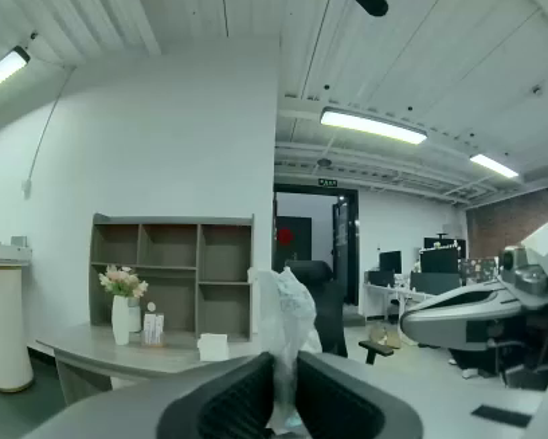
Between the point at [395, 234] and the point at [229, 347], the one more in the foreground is the point at [229, 347].
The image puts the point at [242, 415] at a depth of 0.06 meters.
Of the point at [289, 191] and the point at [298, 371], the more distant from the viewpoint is the point at [289, 191].
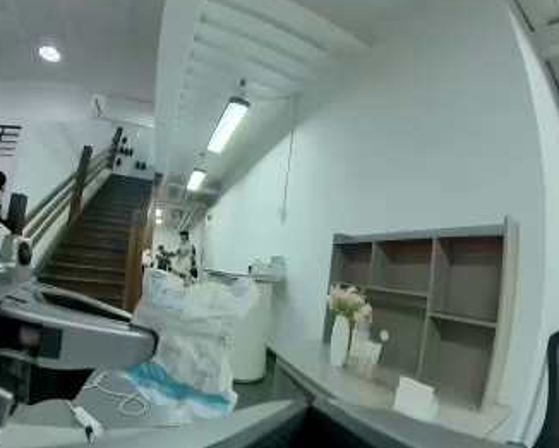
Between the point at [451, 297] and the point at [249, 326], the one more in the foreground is the point at [451, 297].
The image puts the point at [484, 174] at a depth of 0.79 meters.
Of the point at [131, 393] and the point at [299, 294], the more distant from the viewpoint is the point at [299, 294].
